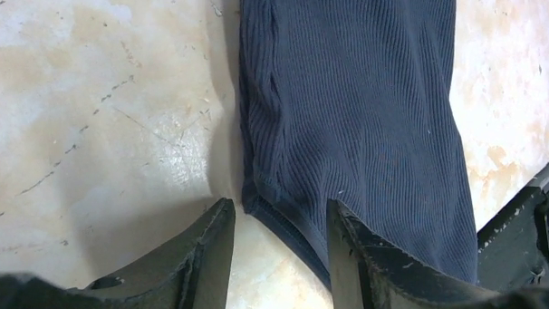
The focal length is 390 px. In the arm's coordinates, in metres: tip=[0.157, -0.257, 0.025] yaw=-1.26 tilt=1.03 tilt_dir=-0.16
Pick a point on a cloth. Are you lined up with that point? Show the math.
Cloth: pixel (351, 137)
Going straight down, the gripper lands at: (263, 206)
Gap right in the picture: about 0.050 m
Gap up in the picture: about 0.029 m
Picture right, in the arm's axes = (cos(yaw), sin(yaw)) = (cos(-1.26), sin(-1.26)) = (0.306, -0.952)
Picture up, in the arm's axes = (-sin(yaw), cos(yaw)) = (0.952, 0.306)
Move = gap right * picture right + gap up * picture up = 0.050 * (0.306, -0.952) + 0.029 * (0.952, 0.306) = (0.043, -0.039) m
Goal = tip + move = (0.157, -0.257) + (0.043, -0.039) = (0.200, -0.296) m
Length of the move = sqrt(0.043^2 + (-0.039)^2) = 0.058 m
Lined up (within 0.02 m)? 0.058 >= 0.02, so no
